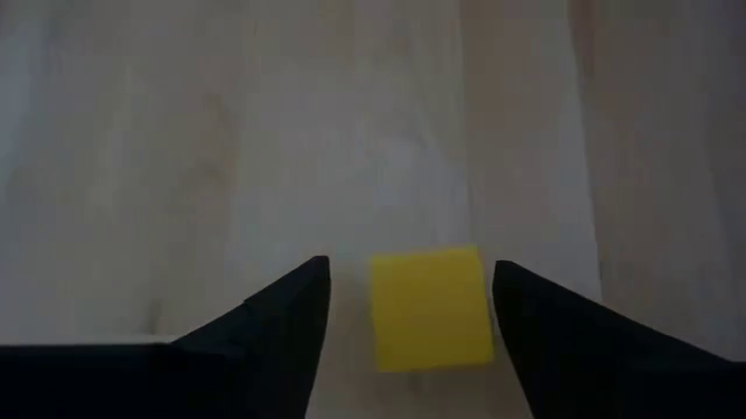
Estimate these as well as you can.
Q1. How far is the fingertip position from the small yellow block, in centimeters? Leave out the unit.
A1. 1.4

